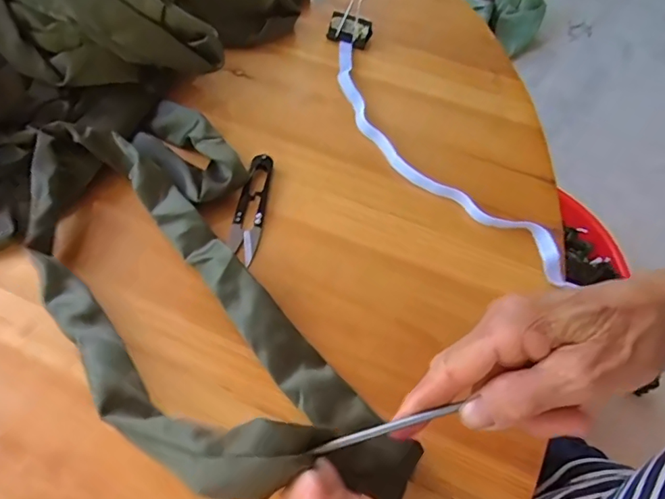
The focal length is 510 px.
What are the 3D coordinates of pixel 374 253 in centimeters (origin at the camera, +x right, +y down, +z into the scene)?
(3.1, 0.3, 38.2)

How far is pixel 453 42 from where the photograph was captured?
522mm

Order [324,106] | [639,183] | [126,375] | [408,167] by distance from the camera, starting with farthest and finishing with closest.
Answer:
[639,183] → [324,106] → [408,167] → [126,375]

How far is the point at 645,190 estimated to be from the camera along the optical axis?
1.62 metres

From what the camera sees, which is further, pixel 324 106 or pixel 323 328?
pixel 324 106

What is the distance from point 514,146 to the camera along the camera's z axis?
1.489 feet

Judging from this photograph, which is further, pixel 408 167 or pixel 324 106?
pixel 324 106

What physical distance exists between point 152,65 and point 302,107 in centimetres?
13.8

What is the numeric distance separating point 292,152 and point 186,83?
0.466ft

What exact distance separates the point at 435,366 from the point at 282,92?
33.2 cm

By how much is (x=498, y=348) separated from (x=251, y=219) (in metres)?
0.22

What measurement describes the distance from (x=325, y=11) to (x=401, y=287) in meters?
0.34

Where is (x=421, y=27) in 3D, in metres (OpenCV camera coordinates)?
(0.093, -0.233, 0.542)

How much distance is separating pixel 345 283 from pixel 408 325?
2.10 inches

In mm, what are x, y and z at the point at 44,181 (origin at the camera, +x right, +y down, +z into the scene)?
(-208, -49, 358)

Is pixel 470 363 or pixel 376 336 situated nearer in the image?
pixel 470 363

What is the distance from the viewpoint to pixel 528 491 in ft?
0.97

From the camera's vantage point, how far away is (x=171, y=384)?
1.051 feet

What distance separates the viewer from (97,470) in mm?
287

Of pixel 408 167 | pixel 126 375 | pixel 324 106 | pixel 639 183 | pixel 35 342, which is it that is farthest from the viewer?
pixel 639 183

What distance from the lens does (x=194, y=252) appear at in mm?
359

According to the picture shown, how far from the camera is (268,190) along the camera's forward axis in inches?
16.27

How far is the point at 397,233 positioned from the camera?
0.39 meters
